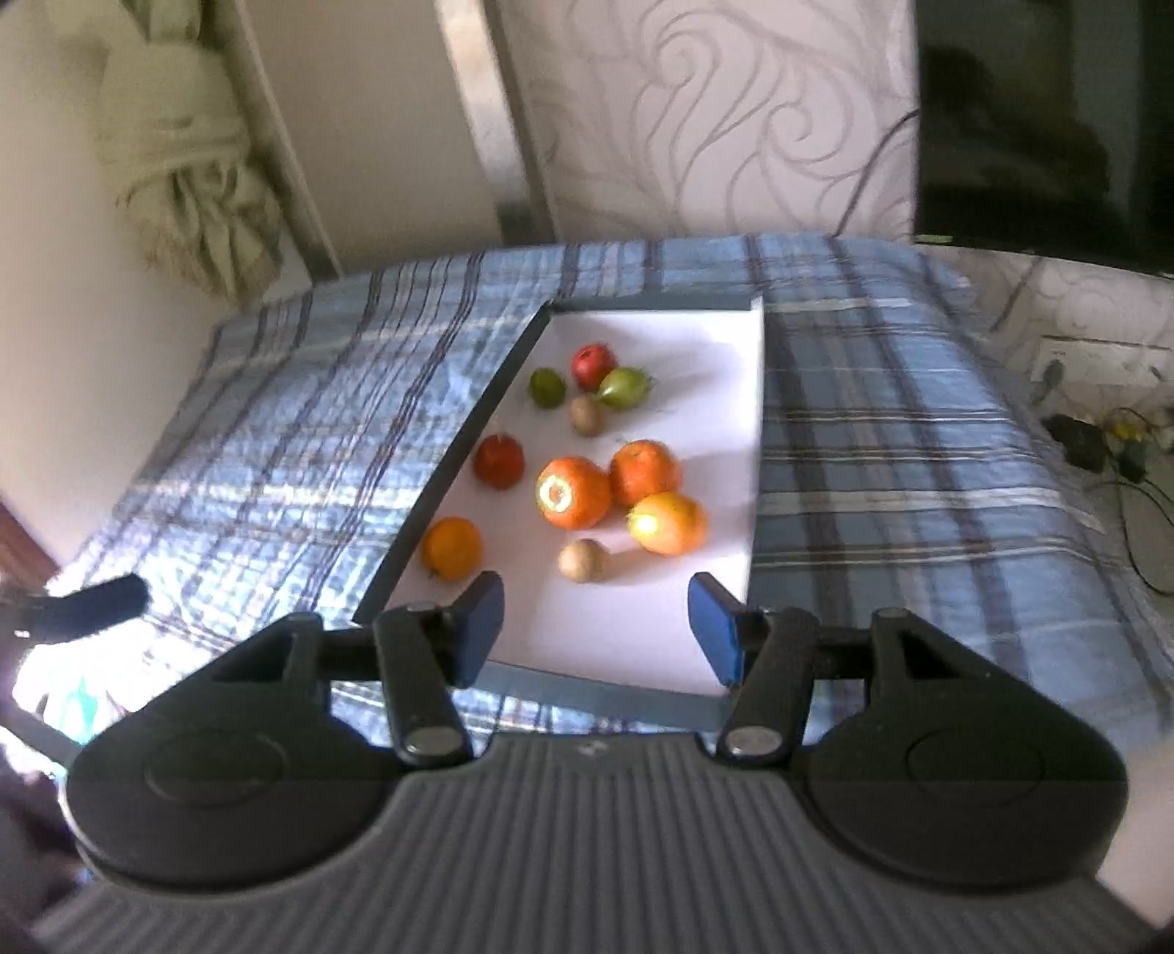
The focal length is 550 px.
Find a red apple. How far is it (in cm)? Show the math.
Pixel: (593, 362)
Edge pixels: (577, 381), (608, 347)
Apparent size = sqrt((608 - 577)**2 + (381 - 347)**2) = 46 px
True size ~ 3.2 cm
Distance = focal length * true size / apparent size = 550 * 3.2 / 46 = 38.3 cm
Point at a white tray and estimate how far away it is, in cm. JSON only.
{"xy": [621, 630], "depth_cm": 25.0}
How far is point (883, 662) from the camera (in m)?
0.068
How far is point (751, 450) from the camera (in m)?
0.321
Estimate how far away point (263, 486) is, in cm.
40.1
